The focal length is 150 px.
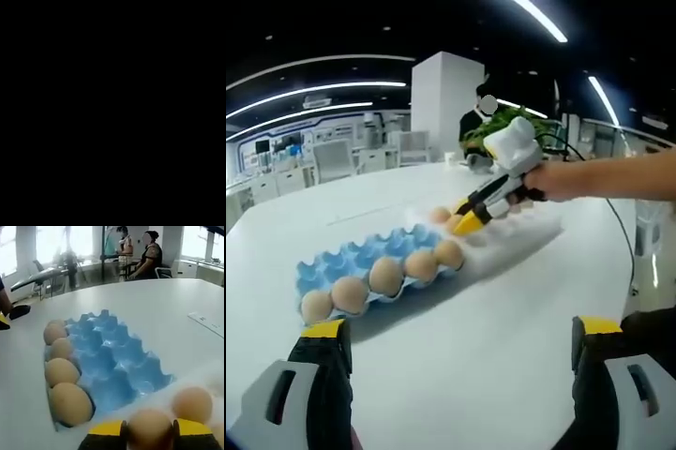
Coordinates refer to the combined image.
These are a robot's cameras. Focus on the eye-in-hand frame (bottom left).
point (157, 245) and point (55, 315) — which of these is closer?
point (55, 315)

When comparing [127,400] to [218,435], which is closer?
[218,435]

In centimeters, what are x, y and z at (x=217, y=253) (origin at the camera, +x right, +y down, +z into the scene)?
(414.1, -387.5, 441.4)

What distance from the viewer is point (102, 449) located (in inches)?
2.41

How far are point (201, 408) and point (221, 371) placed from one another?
0.275ft

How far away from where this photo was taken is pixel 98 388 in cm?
16.1

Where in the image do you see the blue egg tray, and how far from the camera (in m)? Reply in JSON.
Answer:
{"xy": [113, 367], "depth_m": 0.192}

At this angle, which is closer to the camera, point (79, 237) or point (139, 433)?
point (139, 433)

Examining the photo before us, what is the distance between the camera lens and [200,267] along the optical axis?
2477mm

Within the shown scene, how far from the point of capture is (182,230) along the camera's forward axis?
3.298 m

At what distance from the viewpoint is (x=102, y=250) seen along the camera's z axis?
1651 millimetres

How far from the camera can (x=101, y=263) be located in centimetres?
178.0

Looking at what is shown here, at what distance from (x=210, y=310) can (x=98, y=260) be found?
6.716ft

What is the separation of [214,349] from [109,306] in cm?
31.7

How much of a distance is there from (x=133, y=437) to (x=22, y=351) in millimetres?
309

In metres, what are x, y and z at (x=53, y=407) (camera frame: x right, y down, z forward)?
(-0.066, 0.069, 0.135)

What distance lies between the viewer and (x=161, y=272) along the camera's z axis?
195.1 centimetres

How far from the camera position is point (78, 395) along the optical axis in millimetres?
135
